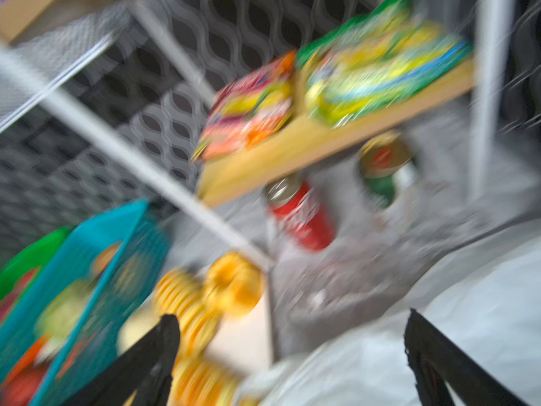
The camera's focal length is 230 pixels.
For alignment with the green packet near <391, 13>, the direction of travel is right.
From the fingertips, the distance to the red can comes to 17.7 centimeters.
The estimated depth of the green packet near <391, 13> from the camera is 24.1 centimeters.
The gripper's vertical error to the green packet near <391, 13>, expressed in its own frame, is 14.3 centimeters up.
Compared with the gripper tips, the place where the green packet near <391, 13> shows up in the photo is higher.
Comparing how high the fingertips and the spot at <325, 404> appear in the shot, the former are higher.
